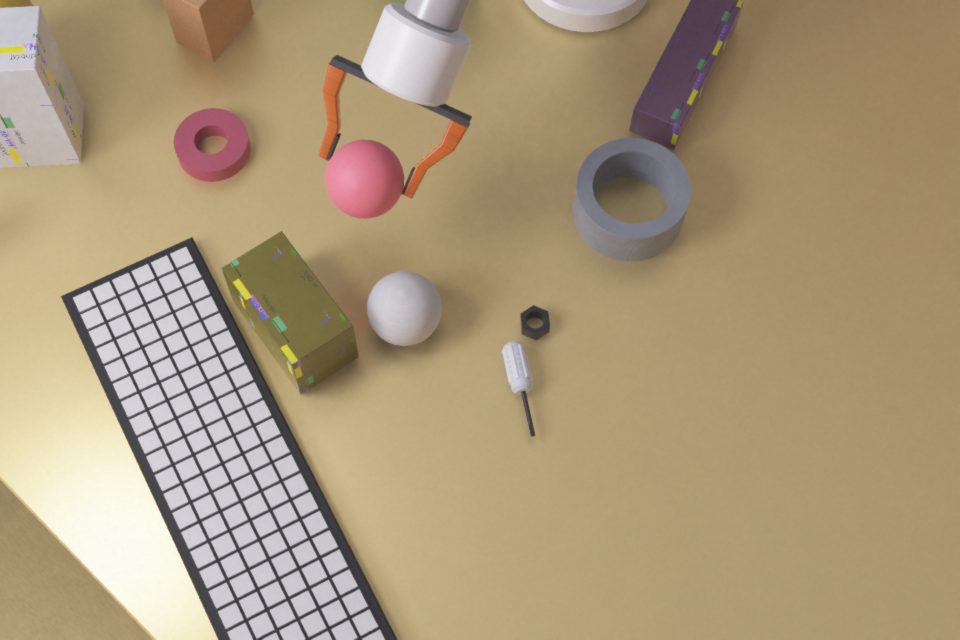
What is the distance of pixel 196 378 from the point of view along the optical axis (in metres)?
1.241

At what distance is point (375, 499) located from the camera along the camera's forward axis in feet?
3.988

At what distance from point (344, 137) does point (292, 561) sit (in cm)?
42.5

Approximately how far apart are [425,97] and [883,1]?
573 millimetres

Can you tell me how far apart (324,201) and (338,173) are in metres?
0.178

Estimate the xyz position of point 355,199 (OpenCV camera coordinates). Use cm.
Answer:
(-10.3, -10.0, 116.0)

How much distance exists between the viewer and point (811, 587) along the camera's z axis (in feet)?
3.899

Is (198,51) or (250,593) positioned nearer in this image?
(250,593)

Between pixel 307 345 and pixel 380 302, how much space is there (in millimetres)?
76

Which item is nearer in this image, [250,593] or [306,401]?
[250,593]

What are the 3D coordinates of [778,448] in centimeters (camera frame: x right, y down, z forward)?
(26.3, 11.3, 123.9)

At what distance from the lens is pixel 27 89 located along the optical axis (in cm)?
123.0

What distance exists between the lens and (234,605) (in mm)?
1159

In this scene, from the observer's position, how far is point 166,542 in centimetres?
119.8

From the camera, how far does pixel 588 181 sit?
1292 mm

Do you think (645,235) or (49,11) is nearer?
(645,235)

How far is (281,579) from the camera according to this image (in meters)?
1.169
